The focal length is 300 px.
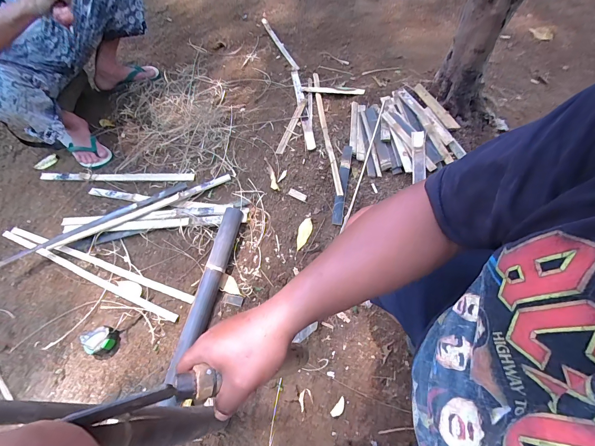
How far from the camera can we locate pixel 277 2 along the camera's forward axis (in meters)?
1.531

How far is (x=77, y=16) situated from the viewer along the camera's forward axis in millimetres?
1026

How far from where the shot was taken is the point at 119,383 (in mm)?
755

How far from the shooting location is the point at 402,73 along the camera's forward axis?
1.145 metres

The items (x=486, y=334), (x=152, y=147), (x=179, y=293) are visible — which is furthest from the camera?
(x=152, y=147)

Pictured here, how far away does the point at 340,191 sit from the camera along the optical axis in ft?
2.795

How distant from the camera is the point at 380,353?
75.2 cm

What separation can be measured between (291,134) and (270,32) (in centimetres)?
74.0

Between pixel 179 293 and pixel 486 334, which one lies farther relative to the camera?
pixel 179 293

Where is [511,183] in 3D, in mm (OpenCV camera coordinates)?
(165, -31, 230)

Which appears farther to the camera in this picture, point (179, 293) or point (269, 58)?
point (269, 58)

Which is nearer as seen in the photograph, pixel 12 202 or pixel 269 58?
pixel 12 202

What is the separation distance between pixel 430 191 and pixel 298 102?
2.983 ft

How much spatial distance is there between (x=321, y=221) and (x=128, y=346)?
63.5 cm

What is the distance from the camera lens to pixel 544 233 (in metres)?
0.189

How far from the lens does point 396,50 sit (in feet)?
4.002

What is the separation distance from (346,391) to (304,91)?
1.005 metres

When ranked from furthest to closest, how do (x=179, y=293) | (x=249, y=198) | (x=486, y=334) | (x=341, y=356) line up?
(x=249, y=198), (x=179, y=293), (x=341, y=356), (x=486, y=334)

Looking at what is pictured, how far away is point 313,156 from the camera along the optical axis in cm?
96.2

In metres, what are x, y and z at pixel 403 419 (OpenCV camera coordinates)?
(0.245, 0.458, 0.693)

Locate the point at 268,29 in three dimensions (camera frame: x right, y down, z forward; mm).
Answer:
(-139, -937, 1442)

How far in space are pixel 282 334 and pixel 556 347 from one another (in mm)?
210

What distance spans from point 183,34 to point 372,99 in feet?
3.369
